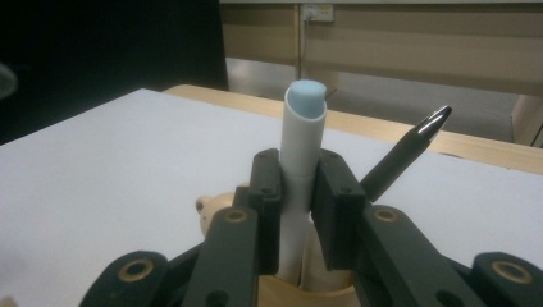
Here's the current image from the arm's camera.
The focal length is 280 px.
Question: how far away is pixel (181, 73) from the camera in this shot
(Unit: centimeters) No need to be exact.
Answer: 116

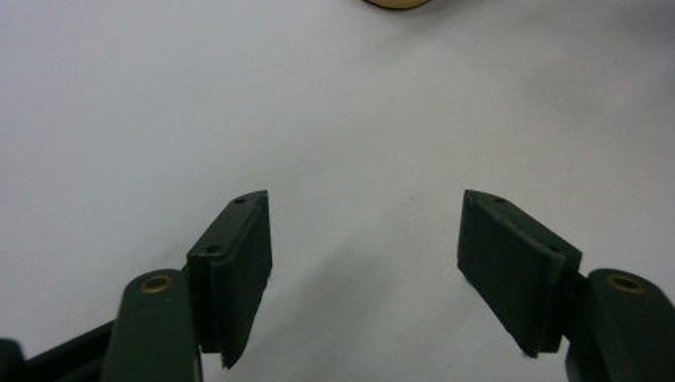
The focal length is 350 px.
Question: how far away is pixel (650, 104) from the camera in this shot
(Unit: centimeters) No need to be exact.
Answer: 18

